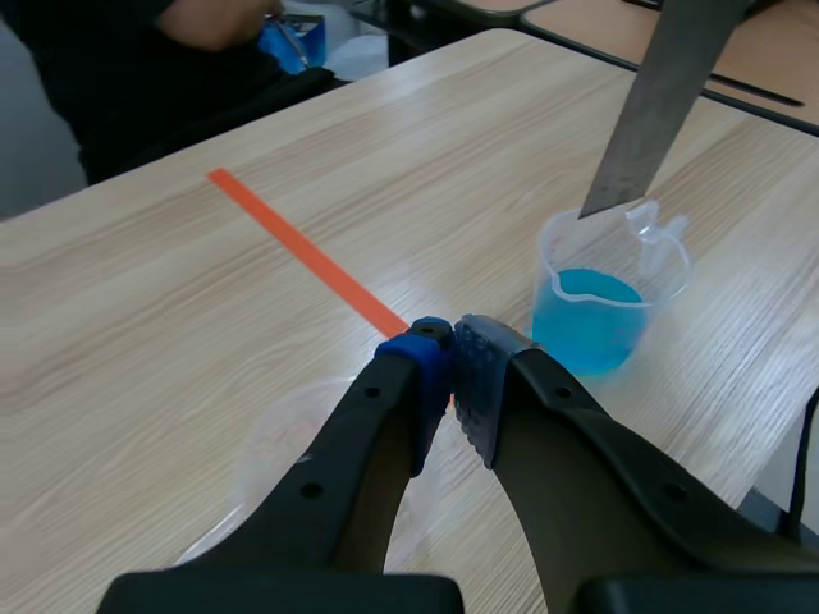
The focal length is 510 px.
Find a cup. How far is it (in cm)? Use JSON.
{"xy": [612, 265], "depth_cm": 37.0}
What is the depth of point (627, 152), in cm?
26.0
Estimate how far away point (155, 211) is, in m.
0.481
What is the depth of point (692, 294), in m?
0.409
